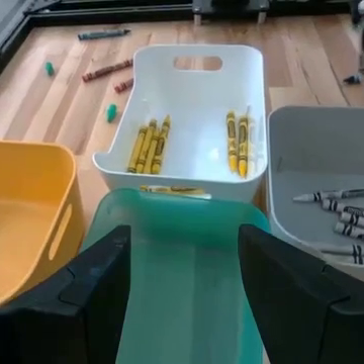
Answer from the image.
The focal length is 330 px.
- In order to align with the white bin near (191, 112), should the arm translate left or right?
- Right.
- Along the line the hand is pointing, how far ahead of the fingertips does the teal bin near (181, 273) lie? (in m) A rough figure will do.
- About 0.14 m.
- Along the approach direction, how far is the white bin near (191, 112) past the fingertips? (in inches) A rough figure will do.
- About 12 in.
